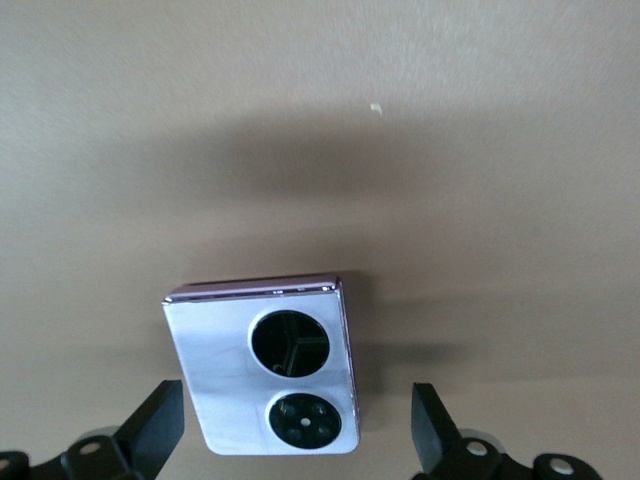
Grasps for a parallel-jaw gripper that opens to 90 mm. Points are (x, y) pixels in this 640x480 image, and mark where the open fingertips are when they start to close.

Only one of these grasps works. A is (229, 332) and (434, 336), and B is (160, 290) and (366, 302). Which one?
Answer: B

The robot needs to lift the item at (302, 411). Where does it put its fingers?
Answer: [[179, 366], [376, 355]]

